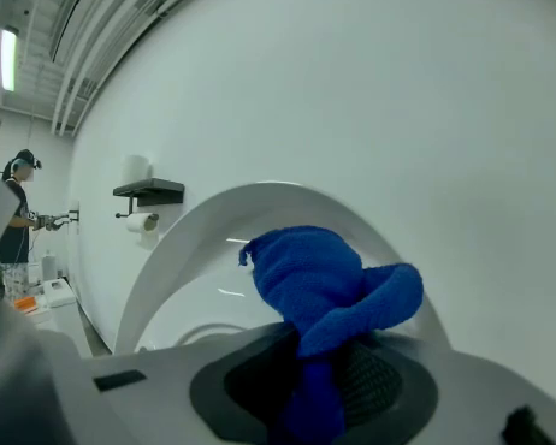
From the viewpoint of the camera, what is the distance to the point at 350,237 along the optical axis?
0.15 meters

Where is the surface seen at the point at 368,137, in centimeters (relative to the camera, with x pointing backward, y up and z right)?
(-26.2, 14.4, 14.4)

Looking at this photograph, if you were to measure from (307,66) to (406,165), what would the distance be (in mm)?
306

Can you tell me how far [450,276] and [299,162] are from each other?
0.32 meters

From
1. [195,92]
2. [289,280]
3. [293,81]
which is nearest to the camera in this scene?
[289,280]

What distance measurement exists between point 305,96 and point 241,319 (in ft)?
1.27

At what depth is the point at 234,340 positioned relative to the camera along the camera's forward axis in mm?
75

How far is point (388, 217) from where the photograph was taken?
24.2 cm

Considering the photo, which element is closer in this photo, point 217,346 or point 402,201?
point 217,346

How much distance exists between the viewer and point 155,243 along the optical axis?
0.43 meters

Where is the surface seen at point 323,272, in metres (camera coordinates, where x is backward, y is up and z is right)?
(-0.098, -0.028, 0.025)

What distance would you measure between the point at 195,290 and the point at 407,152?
0.34 metres

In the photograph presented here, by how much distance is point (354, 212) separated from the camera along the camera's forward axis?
4.91 inches

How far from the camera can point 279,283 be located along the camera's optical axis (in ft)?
0.34

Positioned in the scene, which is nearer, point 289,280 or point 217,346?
point 217,346

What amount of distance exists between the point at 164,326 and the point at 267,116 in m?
0.39

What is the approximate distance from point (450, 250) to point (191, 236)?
350mm

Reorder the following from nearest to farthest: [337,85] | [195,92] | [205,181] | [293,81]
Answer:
[337,85] < [293,81] < [205,181] < [195,92]

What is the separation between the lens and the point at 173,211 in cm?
48.4

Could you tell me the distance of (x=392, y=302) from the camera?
0.07 meters

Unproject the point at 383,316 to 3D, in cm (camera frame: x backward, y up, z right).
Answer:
(-6.9, -4.5, 4.8)

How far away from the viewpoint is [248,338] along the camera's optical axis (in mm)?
79

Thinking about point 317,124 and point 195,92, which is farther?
point 195,92
